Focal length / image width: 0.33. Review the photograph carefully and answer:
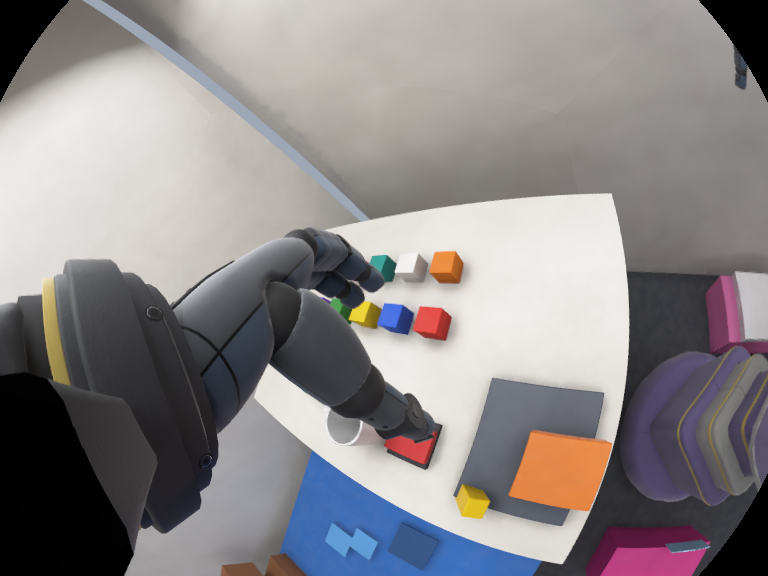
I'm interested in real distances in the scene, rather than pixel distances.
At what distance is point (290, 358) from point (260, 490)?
1123 mm

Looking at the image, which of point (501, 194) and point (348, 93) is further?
point (501, 194)

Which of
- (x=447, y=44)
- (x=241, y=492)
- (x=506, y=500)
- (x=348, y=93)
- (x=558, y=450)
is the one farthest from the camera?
(x=241, y=492)

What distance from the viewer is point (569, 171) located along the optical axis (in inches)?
23.06

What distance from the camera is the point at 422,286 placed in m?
0.511

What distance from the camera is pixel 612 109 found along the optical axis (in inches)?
13.40

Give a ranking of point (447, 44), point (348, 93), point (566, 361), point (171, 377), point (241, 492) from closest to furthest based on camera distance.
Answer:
point (171, 377) < point (566, 361) < point (447, 44) < point (348, 93) < point (241, 492)

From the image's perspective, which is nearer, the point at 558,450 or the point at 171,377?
the point at 171,377

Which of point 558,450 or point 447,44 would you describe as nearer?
point 558,450

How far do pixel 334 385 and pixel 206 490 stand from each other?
1.040 m

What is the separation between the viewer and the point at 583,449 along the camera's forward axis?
0.172 m

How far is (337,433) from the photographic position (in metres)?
0.376

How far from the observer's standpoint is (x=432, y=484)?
31.7 centimetres

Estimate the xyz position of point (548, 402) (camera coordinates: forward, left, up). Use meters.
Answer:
(0.270, -0.219, -0.152)

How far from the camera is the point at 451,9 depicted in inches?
11.87

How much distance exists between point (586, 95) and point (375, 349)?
790 mm

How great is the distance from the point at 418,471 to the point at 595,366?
0.314 m

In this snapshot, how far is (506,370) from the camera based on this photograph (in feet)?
1.125

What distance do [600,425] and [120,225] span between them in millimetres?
1077

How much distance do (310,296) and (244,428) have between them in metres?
0.924

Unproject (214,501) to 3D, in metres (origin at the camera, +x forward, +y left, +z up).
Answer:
(0.562, 0.624, -0.786)

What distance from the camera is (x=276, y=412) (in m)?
0.603

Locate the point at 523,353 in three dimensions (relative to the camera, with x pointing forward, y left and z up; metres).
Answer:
(0.338, -0.209, -0.098)
